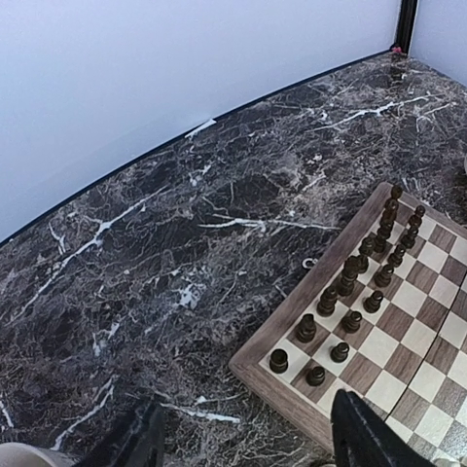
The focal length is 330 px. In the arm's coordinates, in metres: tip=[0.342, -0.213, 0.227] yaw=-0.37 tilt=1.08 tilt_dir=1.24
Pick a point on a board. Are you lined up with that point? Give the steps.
Board: pixel (431, 360)
Spot straight below the gripper: (263, 440)
Offset right in the picture: about 0.159 m
Offset up in the picture: about 0.053 m
Picture right, in the arm's axes = (cos(yaw), sin(yaw)) = (cos(-0.37), sin(-0.37)) = (0.932, -0.362)
Picture up, in the arm's axes = (-sin(yaw), cos(yaw)) = (0.362, 0.932)
Move = offset right * picture right + offset up * picture up = 0.159 * (0.932, -0.362) + 0.053 * (0.362, 0.932) = (0.167, -0.008) m
New position = tip + move = (0.342, -0.213) + (0.167, -0.008) = (0.509, -0.221) m
Length of the move = sqrt(0.167^2 + (-0.008)^2) = 0.167 m
Lined up (within 0.02 m)? 0.167 >= 0.02, so no
